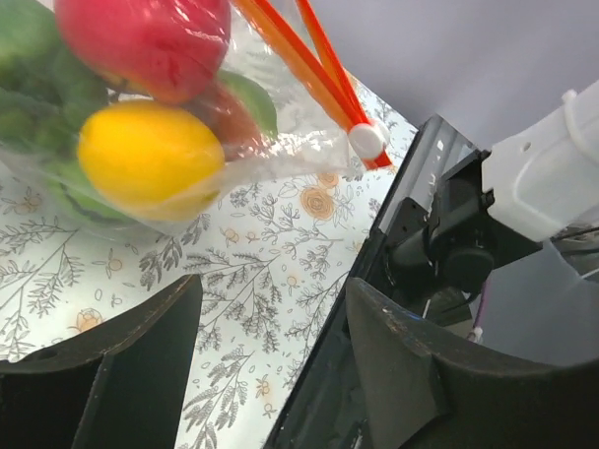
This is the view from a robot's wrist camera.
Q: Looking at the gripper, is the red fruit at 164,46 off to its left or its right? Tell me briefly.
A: My answer: left.
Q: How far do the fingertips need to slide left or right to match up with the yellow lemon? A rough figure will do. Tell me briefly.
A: Estimate: 65 mm to the left.
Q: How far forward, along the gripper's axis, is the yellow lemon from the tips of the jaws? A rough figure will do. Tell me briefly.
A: 77 mm.
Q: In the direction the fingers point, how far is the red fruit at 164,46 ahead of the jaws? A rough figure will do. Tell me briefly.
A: Estimated 101 mm.
